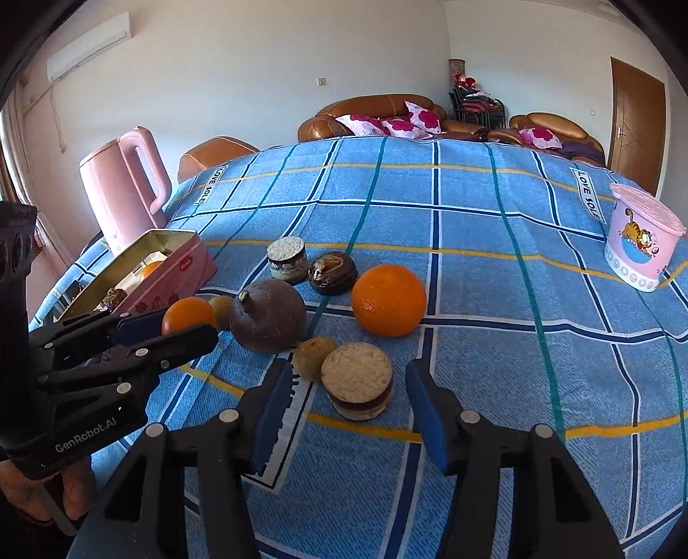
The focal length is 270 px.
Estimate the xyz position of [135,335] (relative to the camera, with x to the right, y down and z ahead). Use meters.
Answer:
(-0.133, 0.024, 0.125)

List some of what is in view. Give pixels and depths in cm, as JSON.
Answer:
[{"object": "layered cake", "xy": [358, 381], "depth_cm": 11.6}]

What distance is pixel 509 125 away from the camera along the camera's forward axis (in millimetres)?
2475

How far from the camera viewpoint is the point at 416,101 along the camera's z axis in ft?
8.078

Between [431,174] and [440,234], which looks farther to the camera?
[431,174]

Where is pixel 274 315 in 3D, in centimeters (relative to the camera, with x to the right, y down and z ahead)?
(-4.0, 1.1, 14.4)

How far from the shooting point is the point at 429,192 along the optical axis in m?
0.287

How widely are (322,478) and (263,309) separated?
9.5cm

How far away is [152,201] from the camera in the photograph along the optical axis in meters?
0.368

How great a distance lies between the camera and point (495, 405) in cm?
11.6

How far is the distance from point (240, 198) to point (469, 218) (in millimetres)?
323

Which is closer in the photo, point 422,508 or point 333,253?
point 422,508

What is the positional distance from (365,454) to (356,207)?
0.249m

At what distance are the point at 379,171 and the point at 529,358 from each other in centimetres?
28.6

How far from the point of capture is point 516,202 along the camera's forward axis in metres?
0.254

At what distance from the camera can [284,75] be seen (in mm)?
1783

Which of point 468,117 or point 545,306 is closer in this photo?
point 545,306

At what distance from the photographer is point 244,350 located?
173 mm
